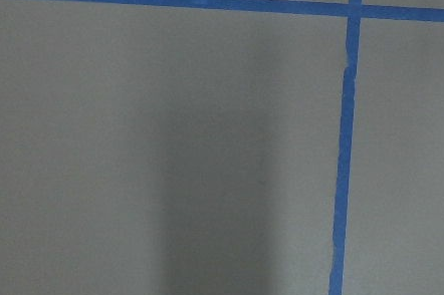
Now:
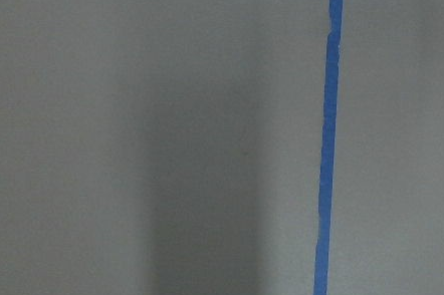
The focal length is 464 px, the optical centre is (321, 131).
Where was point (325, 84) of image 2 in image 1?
[342, 115]
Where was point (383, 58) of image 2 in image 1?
[397, 91]
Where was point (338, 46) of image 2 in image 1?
[353, 79]
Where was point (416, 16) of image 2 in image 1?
[429, 51]
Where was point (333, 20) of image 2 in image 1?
[349, 54]
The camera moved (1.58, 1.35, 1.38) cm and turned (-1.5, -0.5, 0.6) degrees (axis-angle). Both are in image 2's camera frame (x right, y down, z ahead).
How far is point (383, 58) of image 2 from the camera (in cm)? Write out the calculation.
Same point in image 1: (397, 91)
Lens distortion: small
Without the rotation = (397, 91) rotated by (1.5, 0.5, -0.6) degrees = (401, 78)
Parallax in y = 78 − 58 = 20 px
Pixels from centre = 78 − 131 = -53 px
Depth = (focal length × move down − pixels from centre × move ahead) ÷ parallax = (464 × 1.35 − (-53) × 1.38) ÷ 20 = (626.4 − (-73.14)) ÷ 20 = 699.54 ÷ 20 = 35.0 cm
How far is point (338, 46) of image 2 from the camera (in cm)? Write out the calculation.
Same point in image 1: (353, 79)
Lens distortion: small
Without the rotation = (353, 79) rotated by (1.5, 0.5, -0.6) degrees = (357, 66)
Parallax in y = 66 − 46 = 20 px
Pixels from centre = 66 − 131 = -65 px
Depth = (focal length × move down − pixels from centre × move ahead) ÷ parallax = (464 × 1.35 − (-65) × 1.38) ÷ 20 = (626.4 − (-89.7)) ÷ 20 = 716.1 ÷ 20 = 35.8 cm
